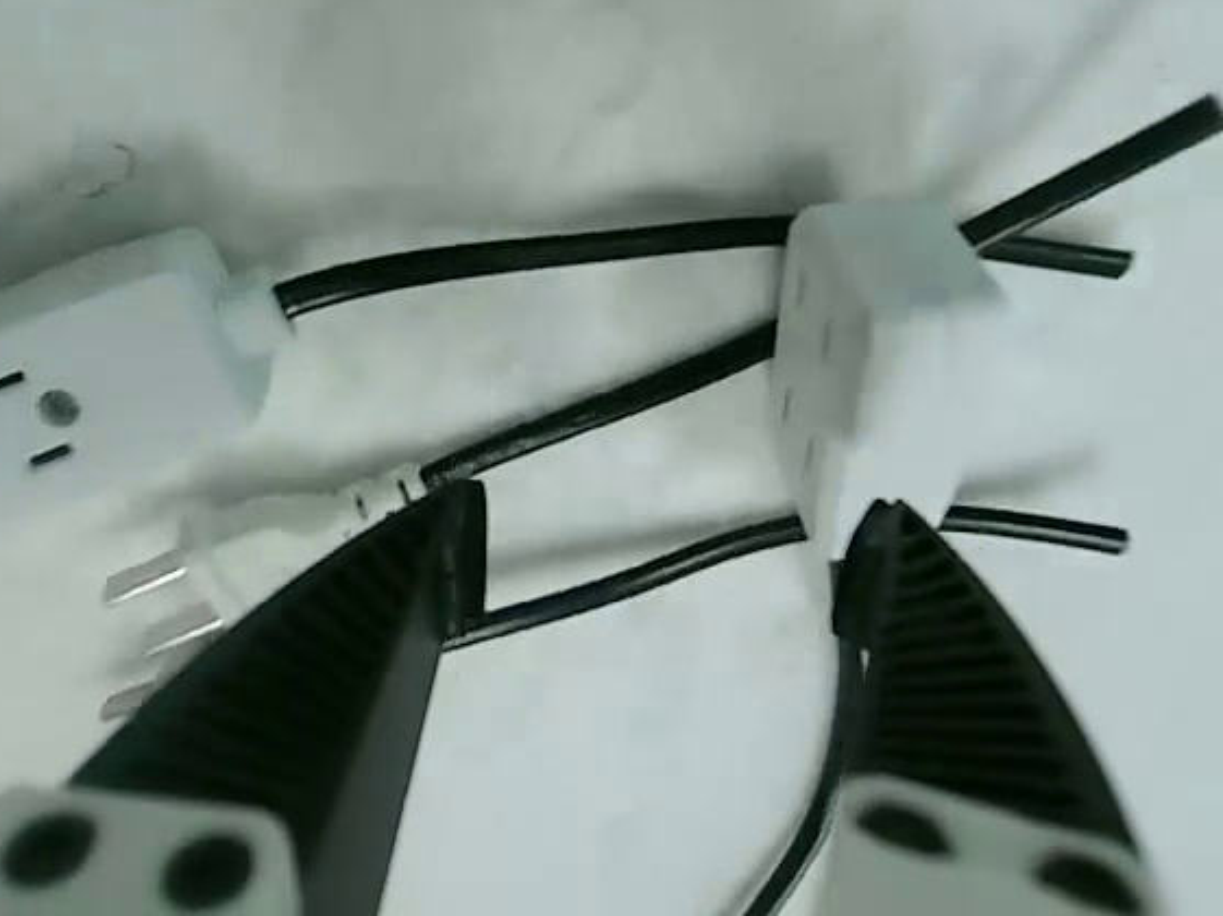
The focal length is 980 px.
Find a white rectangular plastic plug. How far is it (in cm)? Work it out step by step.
Position in the image: (97, 371)
Endpoints: (35, 278), (122, 483)
Apparent size = sqrt((122 - 35)**2 + (483 - 278)**2) = 223 px
True size ~ 3.1 cm
Distance from the camera = focal length * true size / apparent size = 980 * 3.1 / 223 = 13.6 cm
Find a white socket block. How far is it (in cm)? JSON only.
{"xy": [886, 288], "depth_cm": 12.7}
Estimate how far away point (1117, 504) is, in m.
0.189
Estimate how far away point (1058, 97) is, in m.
0.155
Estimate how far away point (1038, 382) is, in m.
0.176
